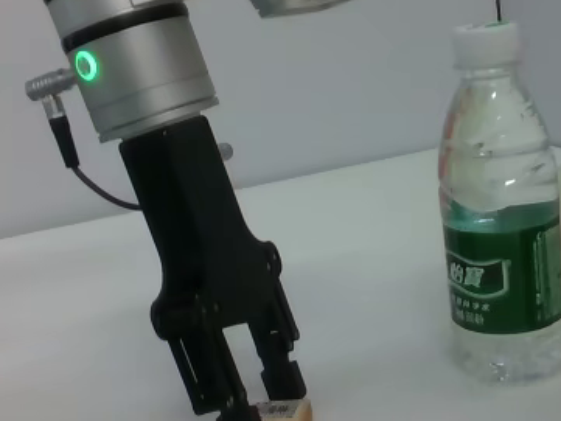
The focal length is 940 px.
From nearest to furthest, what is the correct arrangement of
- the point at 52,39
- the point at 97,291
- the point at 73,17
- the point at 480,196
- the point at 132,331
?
the point at 73,17 < the point at 480,196 < the point at 132,331 < the point at 97,291 < the point at 52,39

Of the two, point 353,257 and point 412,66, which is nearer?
point 353,257

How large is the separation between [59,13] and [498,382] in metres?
0.271

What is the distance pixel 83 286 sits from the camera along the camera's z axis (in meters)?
0.723

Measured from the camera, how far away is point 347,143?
3.219 feet

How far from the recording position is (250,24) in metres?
0.923

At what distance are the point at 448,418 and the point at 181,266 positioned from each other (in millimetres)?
146

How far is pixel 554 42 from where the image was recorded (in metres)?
0.910

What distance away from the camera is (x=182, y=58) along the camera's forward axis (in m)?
0.397

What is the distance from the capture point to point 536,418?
0.431 metres

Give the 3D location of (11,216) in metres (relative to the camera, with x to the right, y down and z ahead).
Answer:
(-0.246, 0.005, 0.903)

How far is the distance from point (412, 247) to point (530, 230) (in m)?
0.259

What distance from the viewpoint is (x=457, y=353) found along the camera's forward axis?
491 millimetres

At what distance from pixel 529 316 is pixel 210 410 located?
0.159 m

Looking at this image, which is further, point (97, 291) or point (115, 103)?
point (97, 291)

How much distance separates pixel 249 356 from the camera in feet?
1.815

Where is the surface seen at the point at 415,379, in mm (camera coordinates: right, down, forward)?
(71, 89, 490)

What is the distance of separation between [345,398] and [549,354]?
0.345 feet

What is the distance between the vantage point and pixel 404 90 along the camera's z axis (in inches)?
38.81

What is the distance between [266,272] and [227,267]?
22 mm

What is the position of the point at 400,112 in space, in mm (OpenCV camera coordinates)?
(127, -104, 990)

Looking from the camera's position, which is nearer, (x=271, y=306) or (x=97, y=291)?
(x=271, y=306)

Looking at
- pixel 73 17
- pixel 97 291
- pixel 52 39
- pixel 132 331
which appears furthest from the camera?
pixel 52 39
